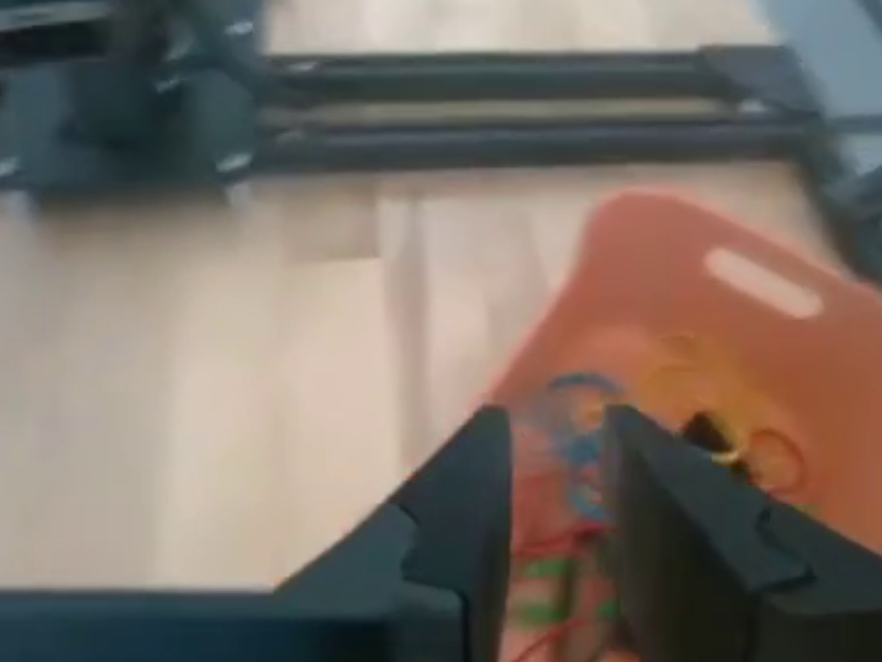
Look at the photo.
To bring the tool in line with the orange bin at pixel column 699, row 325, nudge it right.
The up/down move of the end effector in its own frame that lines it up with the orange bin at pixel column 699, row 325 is 6.0 cm down.
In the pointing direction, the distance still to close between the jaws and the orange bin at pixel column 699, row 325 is 21.2 cm.
